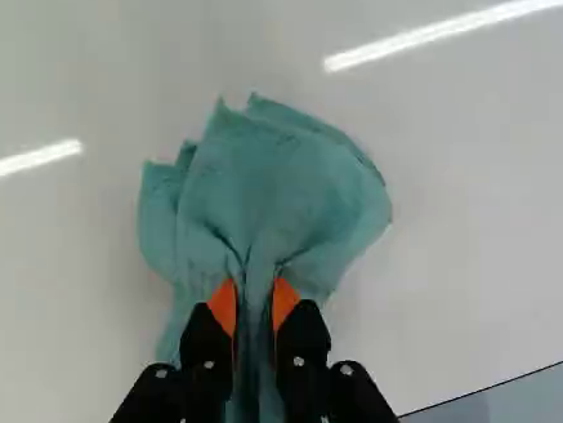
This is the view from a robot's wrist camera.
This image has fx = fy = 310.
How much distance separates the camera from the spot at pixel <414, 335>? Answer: 25.8 centimetres
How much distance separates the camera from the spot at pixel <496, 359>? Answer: 26.4 centimetres
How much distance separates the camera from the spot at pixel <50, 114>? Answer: 24.1 centimetres
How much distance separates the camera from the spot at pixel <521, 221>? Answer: 26.9 centimetres
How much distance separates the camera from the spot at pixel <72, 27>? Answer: 24.6 centimetres
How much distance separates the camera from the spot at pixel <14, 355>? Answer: 22.8 centimetres
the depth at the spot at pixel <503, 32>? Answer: 27.4 centimetres
